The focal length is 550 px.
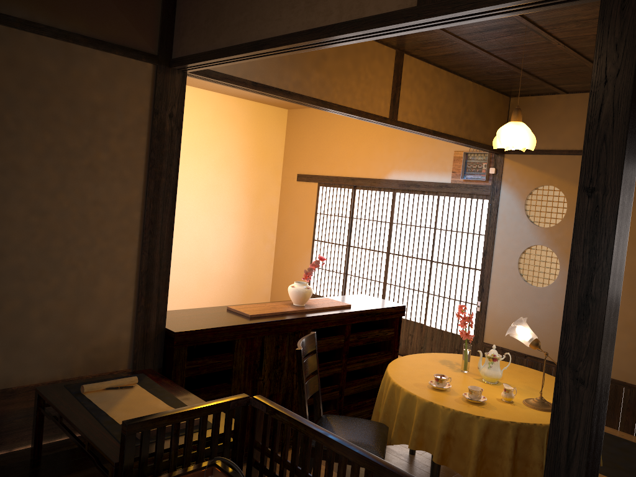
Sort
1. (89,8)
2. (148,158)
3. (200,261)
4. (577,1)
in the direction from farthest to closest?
(200,261) > (148,158) > (89,8) > (577,1)

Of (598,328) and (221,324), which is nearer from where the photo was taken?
(598,328)

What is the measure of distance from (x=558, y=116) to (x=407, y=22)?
4.06 m

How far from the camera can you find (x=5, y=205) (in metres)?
2.56

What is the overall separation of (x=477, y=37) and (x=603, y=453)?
3375 mm

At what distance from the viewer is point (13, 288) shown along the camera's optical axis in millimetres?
2616

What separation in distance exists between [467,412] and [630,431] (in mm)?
2705

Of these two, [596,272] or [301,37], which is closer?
[596,272]

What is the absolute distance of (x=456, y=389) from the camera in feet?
11.4

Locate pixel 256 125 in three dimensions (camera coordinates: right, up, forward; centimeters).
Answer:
(-88, 139, 789)

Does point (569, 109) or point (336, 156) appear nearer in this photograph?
point (569, 109)

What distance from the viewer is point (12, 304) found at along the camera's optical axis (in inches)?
103

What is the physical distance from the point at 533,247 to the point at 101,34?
555 centimetres

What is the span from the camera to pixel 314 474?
2085mm

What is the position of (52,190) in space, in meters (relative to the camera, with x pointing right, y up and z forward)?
(-1.30, 0.16, 2.69)

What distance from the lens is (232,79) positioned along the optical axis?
3.34m

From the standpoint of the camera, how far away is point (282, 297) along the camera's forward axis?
820cm

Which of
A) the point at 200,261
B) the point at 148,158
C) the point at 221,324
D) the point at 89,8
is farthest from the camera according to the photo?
the point at 200,261

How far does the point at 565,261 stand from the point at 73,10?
4.64 m

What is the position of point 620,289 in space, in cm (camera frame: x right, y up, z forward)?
(81, -18, 147)

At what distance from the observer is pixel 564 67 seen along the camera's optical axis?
14.6 feet

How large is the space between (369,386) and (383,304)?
2.20 ft

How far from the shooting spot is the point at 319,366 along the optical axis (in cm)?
401
